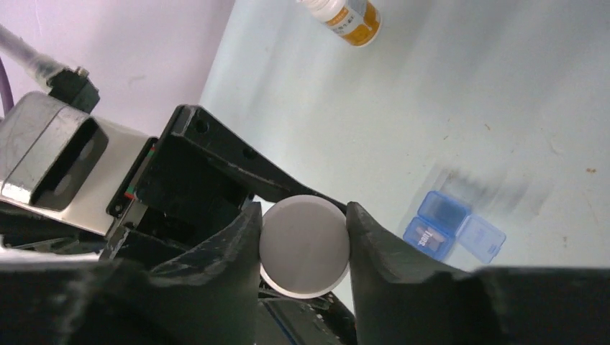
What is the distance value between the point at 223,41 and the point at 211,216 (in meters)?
0.538

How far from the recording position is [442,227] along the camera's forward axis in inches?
10.81

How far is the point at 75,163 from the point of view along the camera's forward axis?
5.34 inches

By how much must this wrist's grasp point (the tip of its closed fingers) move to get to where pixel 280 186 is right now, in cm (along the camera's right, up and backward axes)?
(-1.6, 0.9, -4.2)

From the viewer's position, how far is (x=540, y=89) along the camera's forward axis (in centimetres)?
25.6

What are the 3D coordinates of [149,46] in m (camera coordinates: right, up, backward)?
(-0.312, 0.251, -0.605)

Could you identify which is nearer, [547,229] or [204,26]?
[547,229]

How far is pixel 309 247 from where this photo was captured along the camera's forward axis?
0.413 ft

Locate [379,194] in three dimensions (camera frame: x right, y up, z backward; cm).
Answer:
(8.1, -2.3, -34.7)

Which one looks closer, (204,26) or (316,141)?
(316,141)

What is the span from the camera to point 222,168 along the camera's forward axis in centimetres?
19.6

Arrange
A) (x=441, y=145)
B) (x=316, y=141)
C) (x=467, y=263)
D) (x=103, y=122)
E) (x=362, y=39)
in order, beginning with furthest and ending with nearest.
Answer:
(x=316, y=141), (x=362, y=39), (x=441, y=145), (x=467, y=263), (x=103, y=122)

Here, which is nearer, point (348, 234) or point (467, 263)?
point (348, 234)

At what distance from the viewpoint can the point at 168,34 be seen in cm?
61.6

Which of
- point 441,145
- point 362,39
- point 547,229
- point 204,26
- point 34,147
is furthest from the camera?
point 204,26

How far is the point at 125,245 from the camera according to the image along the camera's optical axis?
0.148m

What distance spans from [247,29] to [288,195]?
484 millimetres

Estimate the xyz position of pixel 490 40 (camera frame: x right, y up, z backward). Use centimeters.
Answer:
(17.1, 12.5, -28.6)

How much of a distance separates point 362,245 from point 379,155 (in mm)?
264

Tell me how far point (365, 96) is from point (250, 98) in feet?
0.789

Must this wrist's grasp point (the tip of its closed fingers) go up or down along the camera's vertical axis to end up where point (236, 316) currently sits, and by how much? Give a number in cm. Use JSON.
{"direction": "down", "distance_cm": 2.2}

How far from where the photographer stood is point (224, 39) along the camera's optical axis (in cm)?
63.0

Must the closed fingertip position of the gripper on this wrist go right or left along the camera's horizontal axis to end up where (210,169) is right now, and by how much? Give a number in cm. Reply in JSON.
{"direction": "left", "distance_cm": 6.1}

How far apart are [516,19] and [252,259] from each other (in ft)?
1.032

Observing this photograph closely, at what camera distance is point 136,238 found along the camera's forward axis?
5.94 inches

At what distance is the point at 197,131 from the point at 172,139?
14mm

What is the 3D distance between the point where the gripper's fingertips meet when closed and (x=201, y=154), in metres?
0.078
